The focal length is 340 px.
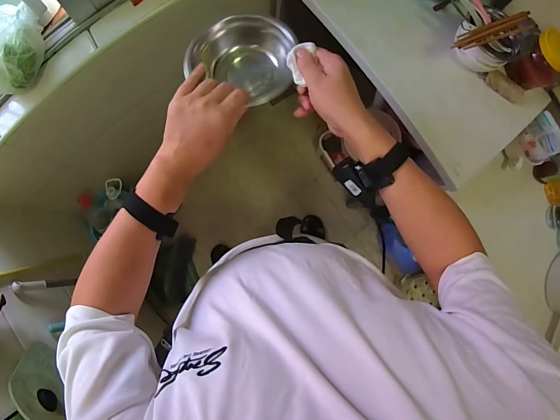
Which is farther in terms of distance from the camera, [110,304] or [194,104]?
[194,104]

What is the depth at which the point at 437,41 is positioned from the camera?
588 millimetres

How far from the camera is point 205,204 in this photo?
4.548 ft

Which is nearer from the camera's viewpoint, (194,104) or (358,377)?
(358,377)

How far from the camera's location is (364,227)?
1408 mm

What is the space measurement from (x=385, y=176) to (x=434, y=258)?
11.8cm

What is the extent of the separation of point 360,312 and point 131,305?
25.4cm

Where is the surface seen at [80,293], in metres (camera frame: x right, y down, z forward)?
(-0.227, 0.093, 0.329)

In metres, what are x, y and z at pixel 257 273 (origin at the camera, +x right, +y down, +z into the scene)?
(-0.027, 0.074, 0.395)

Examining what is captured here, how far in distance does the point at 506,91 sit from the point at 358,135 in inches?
18.04

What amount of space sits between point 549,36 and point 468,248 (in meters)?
0.497

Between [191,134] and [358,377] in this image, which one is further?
[191,134]

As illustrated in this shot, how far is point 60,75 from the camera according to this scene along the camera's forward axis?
0.553 meters

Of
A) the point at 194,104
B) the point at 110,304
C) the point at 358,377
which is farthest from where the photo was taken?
the point at 194,104

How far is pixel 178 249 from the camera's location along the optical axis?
1317 mm

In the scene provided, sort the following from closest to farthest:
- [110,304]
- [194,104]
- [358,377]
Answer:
[358,377] < [110,304] < [194,104]

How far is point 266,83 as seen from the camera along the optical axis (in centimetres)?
46.7

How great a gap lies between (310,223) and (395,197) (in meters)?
0.994

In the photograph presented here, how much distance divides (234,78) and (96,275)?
1.084 feet

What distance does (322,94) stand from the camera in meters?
0.398

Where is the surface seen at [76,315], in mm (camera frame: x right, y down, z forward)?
(-222, 113, 308)

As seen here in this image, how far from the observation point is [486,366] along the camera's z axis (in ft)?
0.720

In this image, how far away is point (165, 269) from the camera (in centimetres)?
126.0
